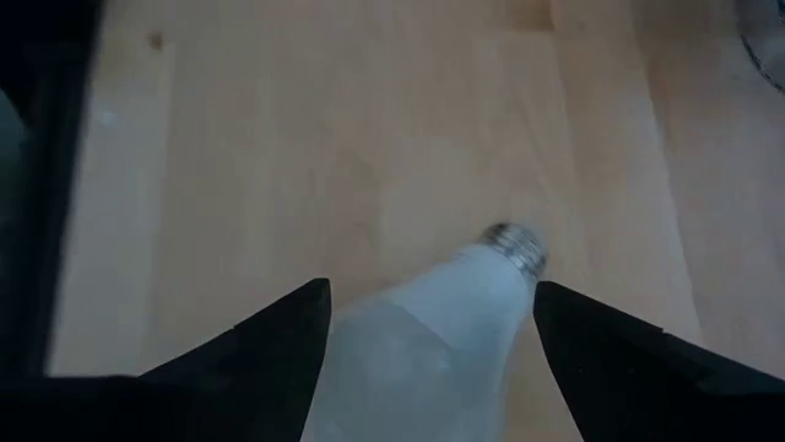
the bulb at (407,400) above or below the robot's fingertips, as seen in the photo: Below.
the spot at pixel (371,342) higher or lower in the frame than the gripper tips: Lower.
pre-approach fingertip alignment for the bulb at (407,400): Left: 0.01 metres; down: 0.04 metres.
